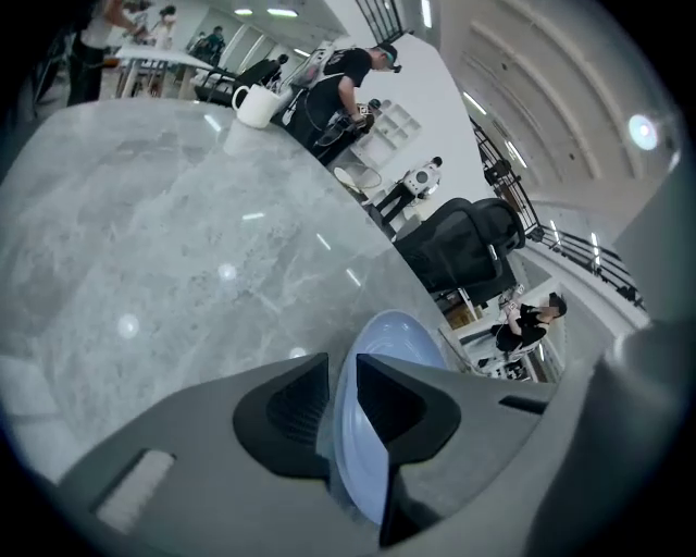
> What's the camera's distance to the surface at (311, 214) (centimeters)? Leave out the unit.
25.7
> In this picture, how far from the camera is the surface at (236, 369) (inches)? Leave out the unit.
3.5
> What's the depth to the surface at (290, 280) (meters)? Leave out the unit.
0.164
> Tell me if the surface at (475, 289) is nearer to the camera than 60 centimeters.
no
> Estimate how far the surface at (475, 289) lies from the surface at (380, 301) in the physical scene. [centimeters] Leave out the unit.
150.2
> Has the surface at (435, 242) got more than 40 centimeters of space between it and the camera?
yes
